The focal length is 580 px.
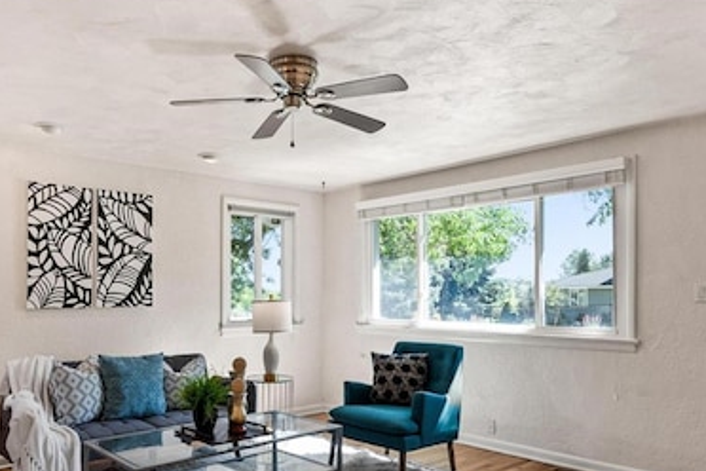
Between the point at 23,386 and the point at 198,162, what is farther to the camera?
the point at 198,162

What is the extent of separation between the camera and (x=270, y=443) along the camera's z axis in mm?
3239

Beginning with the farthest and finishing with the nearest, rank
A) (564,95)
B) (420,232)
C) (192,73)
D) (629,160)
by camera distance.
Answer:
(420,232), (629,160), (564,95), (192,73)

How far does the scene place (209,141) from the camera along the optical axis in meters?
4.26

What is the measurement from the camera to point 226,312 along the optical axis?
5387mm

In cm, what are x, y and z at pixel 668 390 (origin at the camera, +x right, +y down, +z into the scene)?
(206, 103, 396)

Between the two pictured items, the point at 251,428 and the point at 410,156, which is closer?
the point at 251,428

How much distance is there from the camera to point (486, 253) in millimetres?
5165

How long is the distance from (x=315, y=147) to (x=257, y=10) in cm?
219

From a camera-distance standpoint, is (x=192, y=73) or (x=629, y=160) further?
(x=629, y=160)

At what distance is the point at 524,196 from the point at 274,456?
283cm

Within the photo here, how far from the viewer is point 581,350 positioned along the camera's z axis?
439 centimetres

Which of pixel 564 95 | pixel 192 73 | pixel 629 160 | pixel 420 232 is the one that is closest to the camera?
pixel 192 73

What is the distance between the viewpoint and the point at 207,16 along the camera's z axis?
94.3 inches

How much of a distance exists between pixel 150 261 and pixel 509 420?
3.26 meters

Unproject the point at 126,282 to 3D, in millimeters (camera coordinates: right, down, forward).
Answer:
(-1897, 390, 4682)

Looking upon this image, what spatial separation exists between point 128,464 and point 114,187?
2.76 meters

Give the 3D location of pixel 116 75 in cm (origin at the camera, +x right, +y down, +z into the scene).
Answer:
(-122, -82, 297)

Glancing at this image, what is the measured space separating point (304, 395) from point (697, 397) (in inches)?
139

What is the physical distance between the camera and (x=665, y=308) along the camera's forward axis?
159 inches

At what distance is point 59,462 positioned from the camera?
10.4 feet

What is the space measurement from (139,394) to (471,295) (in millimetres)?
2934

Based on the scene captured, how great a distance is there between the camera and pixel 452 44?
9.12 ft
